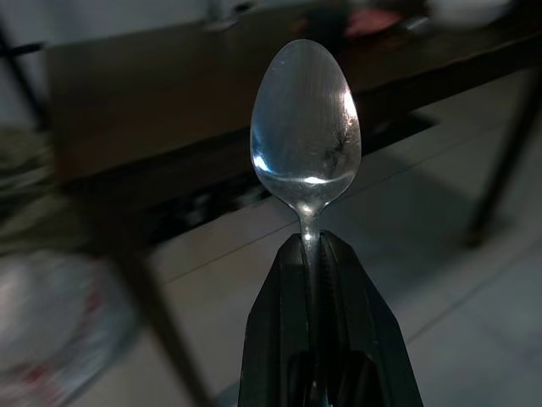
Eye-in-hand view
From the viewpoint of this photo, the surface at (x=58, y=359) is 0.81 metres away.
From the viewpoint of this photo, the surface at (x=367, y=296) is 0.08 metres away.
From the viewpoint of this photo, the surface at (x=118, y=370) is 0.86 metres away.
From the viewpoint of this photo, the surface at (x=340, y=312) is 0.07 metres away.
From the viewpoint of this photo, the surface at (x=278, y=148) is 0.12 metres away.
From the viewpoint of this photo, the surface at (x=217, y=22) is 0.87 metres away.
